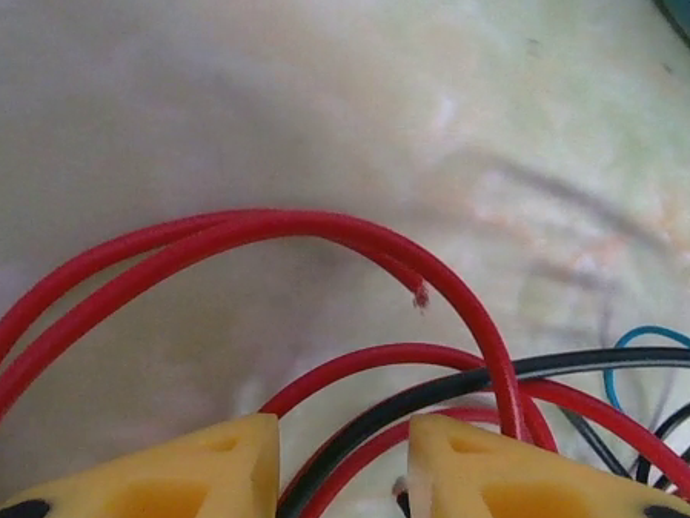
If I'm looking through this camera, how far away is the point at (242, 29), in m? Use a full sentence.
The camera's distance to the point at (242, 29) comes out to 0.089 m.
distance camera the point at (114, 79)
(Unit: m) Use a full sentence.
The camera is separated from the point at (114, 79) by 0.080 m.
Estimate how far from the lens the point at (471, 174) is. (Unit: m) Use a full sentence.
From the viewpoint of this photo, the point at (471, 174) is 0.121 m away.
